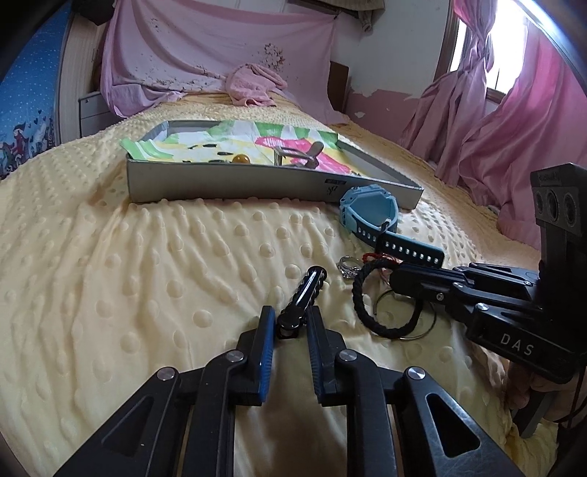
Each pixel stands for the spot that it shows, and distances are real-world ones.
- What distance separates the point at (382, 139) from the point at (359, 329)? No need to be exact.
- ~129 centimeters
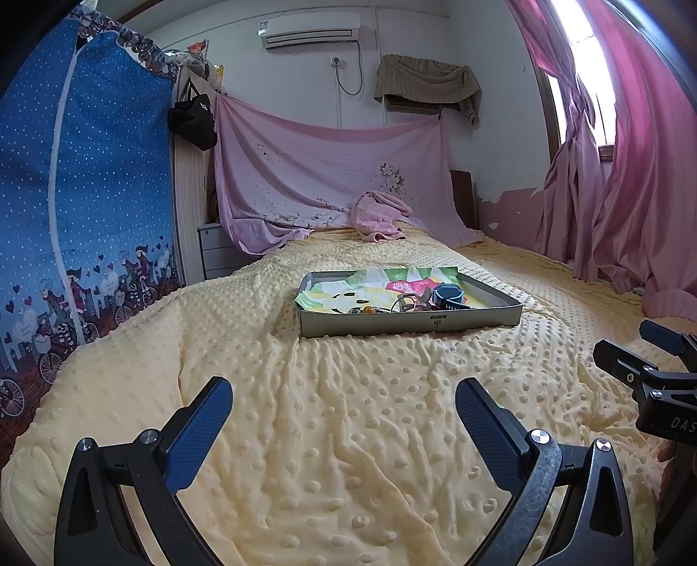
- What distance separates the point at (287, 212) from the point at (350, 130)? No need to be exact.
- ~82 centimeters
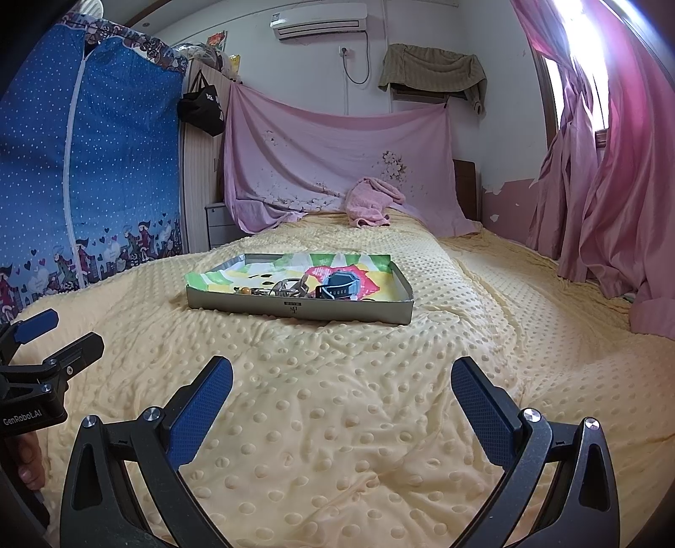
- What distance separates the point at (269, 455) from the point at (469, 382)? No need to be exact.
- ~14 centimeters
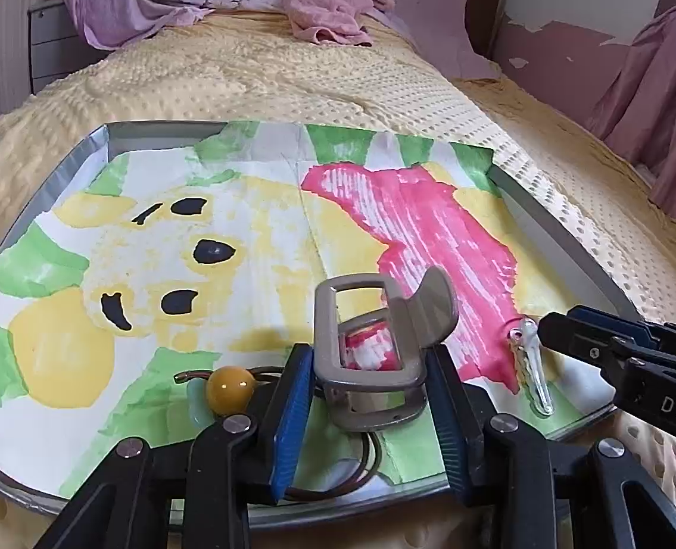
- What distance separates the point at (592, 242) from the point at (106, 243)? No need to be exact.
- ~40 centimeters
